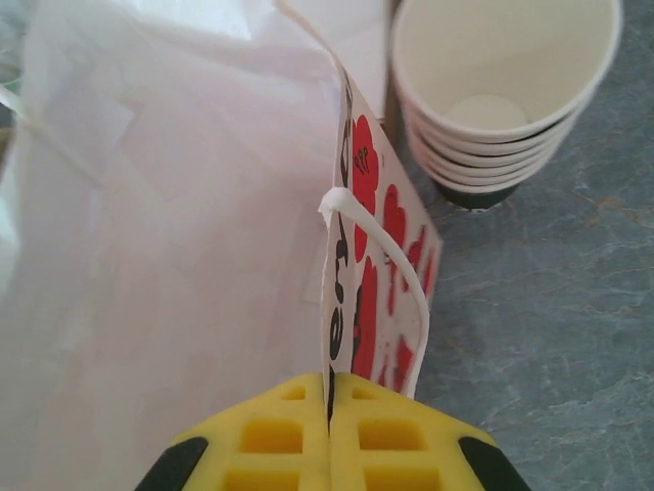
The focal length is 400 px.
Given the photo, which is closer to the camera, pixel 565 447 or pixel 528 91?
pixel 528 91

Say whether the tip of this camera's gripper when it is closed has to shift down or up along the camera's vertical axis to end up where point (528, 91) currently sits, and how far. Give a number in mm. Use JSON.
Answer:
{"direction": "up", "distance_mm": 122}

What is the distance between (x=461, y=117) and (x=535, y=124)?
11.1 cm

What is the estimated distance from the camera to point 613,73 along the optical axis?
328mm

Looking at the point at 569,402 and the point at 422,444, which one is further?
the point at 569,402

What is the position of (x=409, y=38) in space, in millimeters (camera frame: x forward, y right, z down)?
(180, 35, -93)

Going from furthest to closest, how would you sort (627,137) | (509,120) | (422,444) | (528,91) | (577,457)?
1. (627,137)
2. (577,457)
3. (509,120)
4. (528,91)
5. (422,444)

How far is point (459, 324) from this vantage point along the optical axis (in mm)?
328

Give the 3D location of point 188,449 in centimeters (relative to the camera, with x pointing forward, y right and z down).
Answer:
(5.9, -2.1, 3.1)

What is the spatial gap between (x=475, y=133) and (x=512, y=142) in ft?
0.067

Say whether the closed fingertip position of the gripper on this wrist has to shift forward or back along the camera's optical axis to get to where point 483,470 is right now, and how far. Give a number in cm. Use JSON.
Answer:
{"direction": "back", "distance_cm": 3.9}

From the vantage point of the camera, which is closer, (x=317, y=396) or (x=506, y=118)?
(x=317, y=396)

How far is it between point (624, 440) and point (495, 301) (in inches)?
5.00

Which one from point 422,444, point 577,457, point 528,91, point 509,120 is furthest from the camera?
point 577,457

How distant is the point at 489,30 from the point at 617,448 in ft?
0.967

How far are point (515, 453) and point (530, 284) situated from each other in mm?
129

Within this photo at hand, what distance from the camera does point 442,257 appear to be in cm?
34.0

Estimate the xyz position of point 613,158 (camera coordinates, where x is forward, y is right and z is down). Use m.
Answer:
(0.316, 0.226, -0.067)

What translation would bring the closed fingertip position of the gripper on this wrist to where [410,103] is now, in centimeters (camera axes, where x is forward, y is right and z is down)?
(8.4, 3.5, -9.7)

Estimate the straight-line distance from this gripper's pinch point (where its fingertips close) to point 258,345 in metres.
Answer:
0.214

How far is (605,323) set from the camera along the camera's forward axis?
29.8 centimetres

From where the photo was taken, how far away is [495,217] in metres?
0.335

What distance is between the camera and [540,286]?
0.316 meters

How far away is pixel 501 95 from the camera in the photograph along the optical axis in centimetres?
25.0

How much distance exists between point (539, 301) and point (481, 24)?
0.216 meters

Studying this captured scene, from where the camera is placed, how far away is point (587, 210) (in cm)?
31.5

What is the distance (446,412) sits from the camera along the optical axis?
319 millimetres
